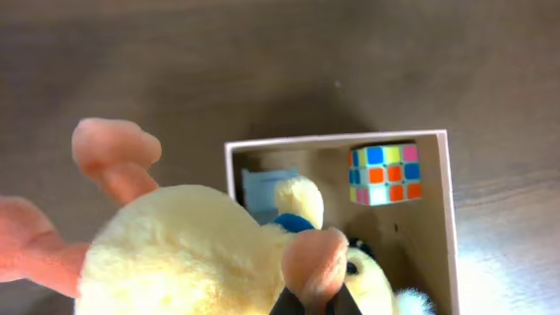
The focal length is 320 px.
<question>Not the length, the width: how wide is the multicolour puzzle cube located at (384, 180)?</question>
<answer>Best guess: 0.071 m.</answer>
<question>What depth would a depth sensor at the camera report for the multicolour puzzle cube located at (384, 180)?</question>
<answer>The multicolour puzzle cube located at (384, 180) sits about 0.313 m away.</answer>
